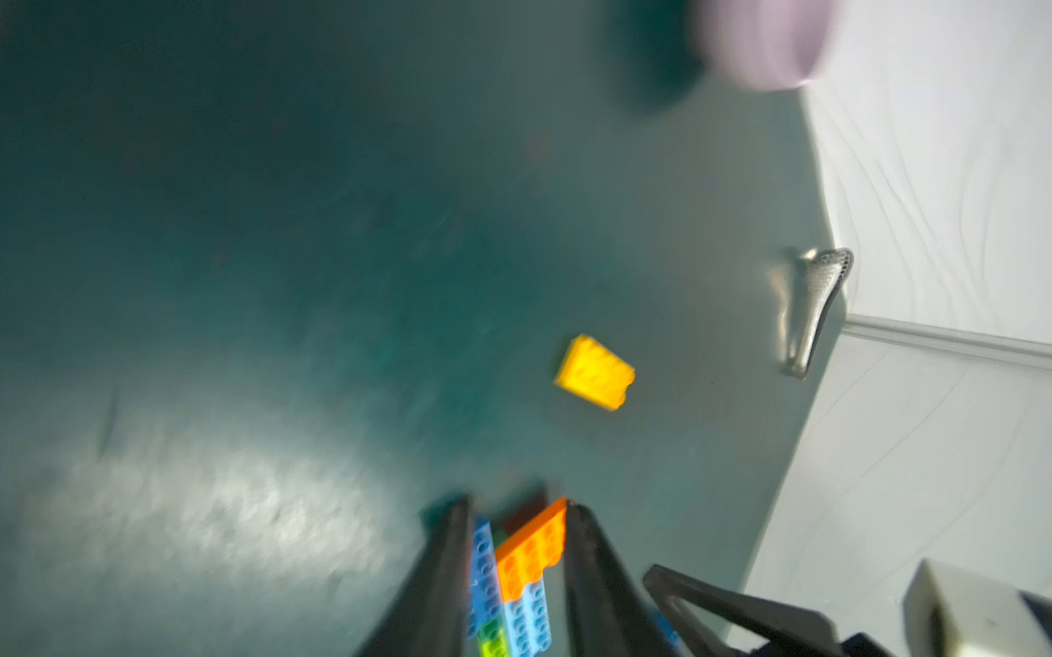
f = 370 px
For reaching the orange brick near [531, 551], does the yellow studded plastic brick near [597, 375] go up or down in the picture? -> down
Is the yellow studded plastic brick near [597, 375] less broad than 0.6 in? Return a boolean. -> false
